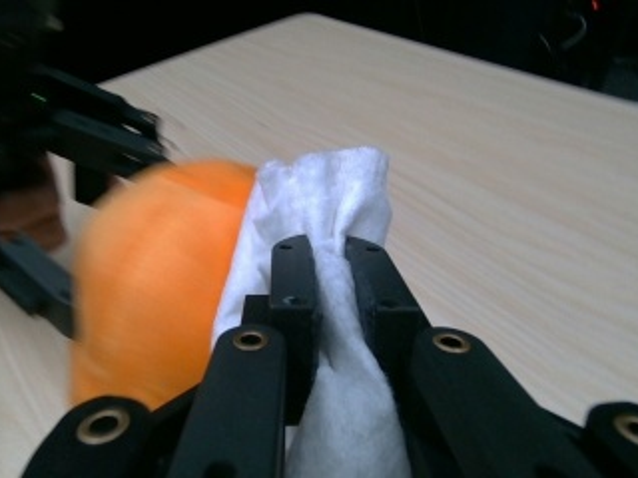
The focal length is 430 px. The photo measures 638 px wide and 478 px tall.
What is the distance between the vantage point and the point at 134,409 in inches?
2.15

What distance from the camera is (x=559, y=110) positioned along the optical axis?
415 mm

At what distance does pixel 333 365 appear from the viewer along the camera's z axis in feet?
0.256

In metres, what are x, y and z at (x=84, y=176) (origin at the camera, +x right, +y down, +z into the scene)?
(-0.113, -0.030, 0.199)

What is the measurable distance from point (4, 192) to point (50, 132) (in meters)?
0.037

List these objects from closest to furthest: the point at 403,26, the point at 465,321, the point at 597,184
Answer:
the point at 465,321, the point at 597,184, the point at 403,26

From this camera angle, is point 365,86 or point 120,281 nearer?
point 120,281

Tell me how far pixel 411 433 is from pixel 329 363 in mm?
18

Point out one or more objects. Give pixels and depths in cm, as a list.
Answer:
- plush toy (146, 289): 9.7 cm
- white wipe (327, 200): 12.4 cm

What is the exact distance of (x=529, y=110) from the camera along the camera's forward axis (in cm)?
41.7

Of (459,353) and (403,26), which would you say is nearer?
(459,353)

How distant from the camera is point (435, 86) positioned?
0.458m

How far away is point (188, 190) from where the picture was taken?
0.123 meters

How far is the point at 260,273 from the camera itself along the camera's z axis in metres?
0.099

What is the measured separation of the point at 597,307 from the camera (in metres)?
0.253

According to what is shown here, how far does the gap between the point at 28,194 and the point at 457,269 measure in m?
0.238

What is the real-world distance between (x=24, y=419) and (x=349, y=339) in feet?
0.691

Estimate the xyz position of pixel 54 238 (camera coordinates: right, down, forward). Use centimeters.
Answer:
(-13.6, 0.0, 21.2)
